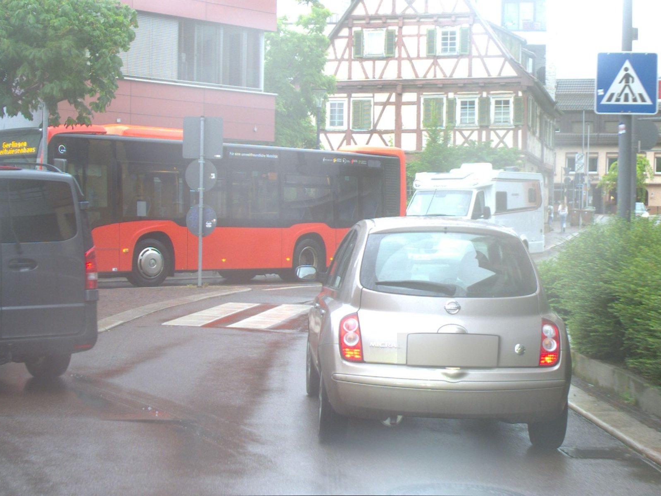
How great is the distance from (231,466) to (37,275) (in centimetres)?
339

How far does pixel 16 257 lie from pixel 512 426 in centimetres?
455

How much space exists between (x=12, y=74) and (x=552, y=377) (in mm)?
13155

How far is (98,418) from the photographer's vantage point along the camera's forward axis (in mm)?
10539

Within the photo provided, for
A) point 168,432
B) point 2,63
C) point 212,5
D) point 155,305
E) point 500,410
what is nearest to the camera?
point 500,410

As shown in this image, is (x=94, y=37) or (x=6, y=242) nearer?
(x=6, y=242)

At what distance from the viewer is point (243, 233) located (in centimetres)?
2861

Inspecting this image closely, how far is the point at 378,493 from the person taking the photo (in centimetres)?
855

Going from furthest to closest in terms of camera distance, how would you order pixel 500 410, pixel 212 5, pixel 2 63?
pixel 212 5, pixel 2 63, pixel 500 410

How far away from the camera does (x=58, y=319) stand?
1147 cm

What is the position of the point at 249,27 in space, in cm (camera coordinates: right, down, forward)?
(-213, -573, 3701)

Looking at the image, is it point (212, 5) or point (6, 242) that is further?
point (212, 5)

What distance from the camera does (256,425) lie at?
408 inches

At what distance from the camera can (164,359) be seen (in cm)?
1466

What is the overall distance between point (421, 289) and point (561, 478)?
4.70ft

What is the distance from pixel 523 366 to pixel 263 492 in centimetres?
189

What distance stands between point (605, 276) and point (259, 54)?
25399 mm

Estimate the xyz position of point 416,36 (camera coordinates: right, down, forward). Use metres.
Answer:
(3.64, -8.89, 59.83)

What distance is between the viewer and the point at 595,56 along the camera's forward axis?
13449 millimetres

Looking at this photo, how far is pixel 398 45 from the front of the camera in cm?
6015

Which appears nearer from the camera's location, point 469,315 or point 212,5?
point 469,315

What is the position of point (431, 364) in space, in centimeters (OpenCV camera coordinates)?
(62, 71, 870)

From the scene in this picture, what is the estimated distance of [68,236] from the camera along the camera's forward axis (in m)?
11.5
